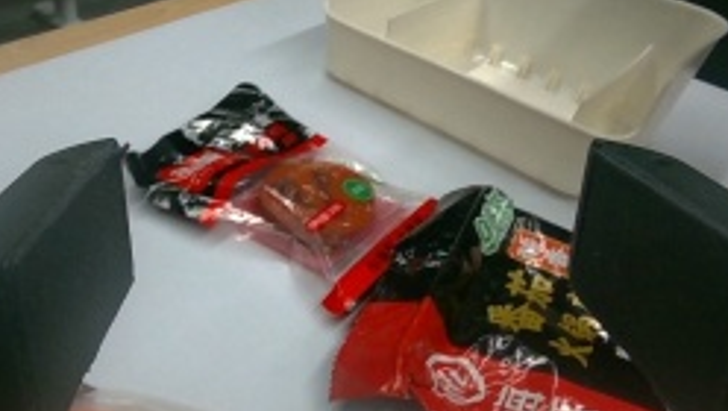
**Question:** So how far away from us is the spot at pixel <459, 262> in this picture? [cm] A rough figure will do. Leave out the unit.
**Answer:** 29

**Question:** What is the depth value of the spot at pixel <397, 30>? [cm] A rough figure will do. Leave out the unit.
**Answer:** 43

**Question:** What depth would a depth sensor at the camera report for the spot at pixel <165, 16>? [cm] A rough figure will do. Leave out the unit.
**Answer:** 53

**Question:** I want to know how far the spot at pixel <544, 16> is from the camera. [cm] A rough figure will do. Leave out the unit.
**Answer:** 48

